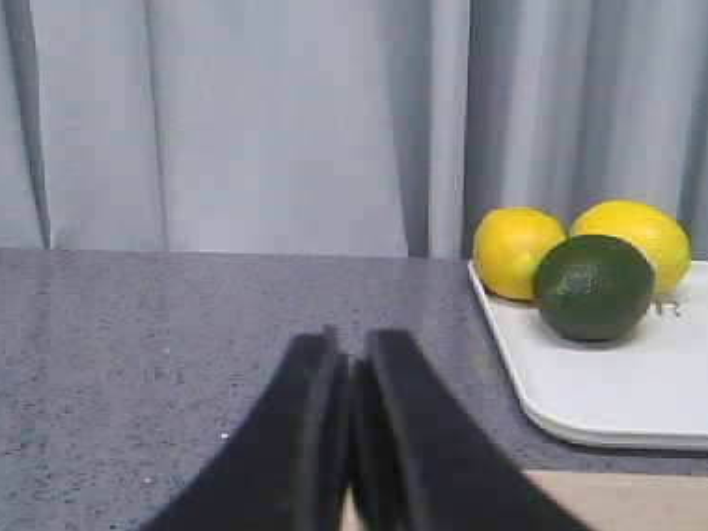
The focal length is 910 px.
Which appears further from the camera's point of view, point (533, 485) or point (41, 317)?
point (41, 317)

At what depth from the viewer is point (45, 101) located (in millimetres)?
663

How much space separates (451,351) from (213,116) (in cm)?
26.4

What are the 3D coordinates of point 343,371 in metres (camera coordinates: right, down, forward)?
(-0.001, 0.013, 0.117)

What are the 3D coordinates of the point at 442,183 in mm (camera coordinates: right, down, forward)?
(70, -65, 717)

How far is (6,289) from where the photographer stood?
62.6cm

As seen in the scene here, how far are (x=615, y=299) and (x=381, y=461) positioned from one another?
1.547 feet

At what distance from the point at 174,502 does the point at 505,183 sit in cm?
67.9

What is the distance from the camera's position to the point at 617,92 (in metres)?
0.724

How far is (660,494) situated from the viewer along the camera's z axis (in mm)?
402

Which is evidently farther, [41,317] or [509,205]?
[509,205]

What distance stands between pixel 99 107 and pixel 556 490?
0.438 meters

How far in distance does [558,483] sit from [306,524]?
1.145 feet

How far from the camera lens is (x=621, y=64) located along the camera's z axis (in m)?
0.716

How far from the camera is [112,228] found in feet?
2.311

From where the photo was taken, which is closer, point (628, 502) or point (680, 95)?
point (628, 502)

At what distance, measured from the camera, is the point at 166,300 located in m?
0.622

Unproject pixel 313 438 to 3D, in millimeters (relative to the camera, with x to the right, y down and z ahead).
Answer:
(-4, 17, 92)

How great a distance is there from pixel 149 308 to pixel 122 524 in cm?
23.4

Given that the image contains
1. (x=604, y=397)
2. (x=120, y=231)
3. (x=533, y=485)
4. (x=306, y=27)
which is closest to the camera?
(x=533, y=485)

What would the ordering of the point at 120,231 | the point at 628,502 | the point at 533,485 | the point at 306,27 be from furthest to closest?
the point at 120,231 → the point at 306,27 → the point at 628,502 → the point at 533,485

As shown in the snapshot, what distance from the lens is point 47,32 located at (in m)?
0.645

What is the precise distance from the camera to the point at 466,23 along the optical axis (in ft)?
2.204
